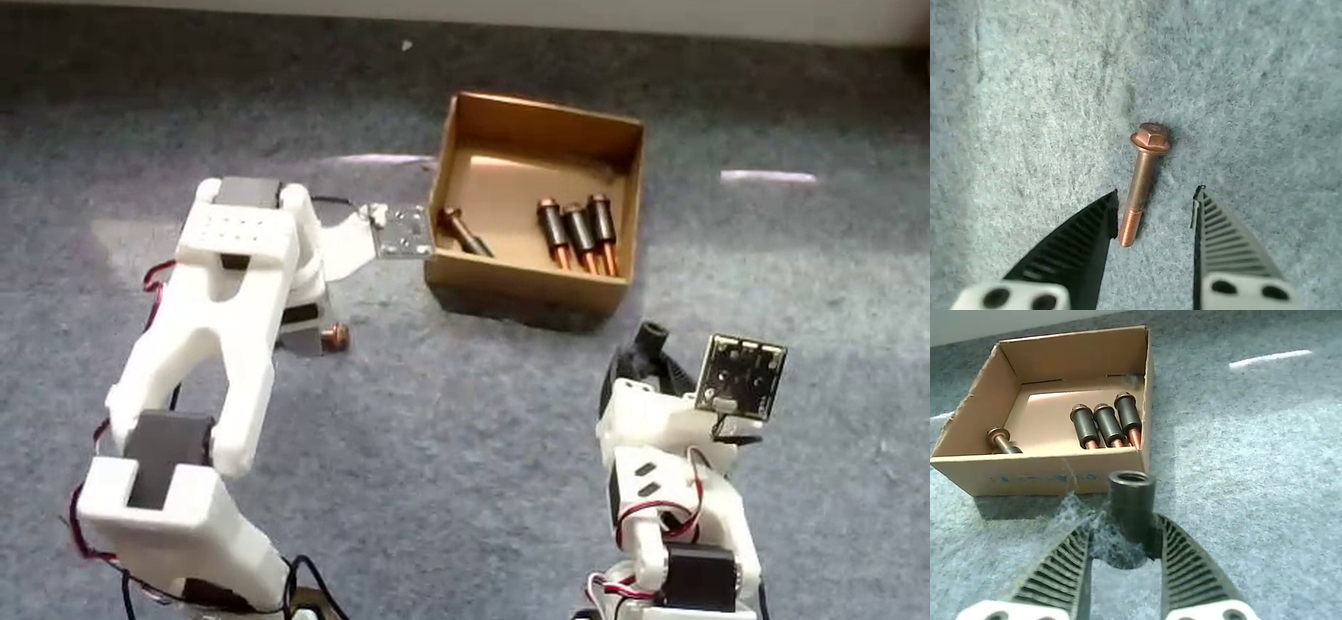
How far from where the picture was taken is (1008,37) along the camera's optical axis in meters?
0.139

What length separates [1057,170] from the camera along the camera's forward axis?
0.163 meters

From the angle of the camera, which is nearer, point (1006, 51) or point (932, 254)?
point (1006, 51)

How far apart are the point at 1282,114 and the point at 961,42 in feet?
0.524

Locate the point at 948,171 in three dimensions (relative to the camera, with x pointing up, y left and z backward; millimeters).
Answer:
(-9, 109, -169)

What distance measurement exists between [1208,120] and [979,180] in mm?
134

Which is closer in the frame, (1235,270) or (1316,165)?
(1235,270)

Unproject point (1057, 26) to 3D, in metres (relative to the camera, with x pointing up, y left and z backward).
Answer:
(0.059, 0.036, -0.135)

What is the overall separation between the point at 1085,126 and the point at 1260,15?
3.79 inches

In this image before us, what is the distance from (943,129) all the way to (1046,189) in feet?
0.210

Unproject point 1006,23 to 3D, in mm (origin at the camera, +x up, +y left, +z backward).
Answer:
(61, 60, -136)

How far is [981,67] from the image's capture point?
0.145 m

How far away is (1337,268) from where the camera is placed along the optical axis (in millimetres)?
173

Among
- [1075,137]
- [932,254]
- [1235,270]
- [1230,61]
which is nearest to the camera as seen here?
[1235,270]

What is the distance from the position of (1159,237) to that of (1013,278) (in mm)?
107

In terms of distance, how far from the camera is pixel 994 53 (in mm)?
142

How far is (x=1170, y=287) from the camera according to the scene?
0.619 ft

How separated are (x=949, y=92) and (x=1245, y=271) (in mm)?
159

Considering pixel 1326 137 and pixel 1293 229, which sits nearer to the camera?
pixel 1326 137

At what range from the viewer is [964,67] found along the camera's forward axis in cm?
14.6

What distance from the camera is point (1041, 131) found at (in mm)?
155

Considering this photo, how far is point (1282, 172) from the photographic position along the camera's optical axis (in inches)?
6.00

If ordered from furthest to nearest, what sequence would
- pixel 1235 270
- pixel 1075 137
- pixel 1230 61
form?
1. pixel 1075 137
2. pixel 1230 61
3. pixel 1235 270
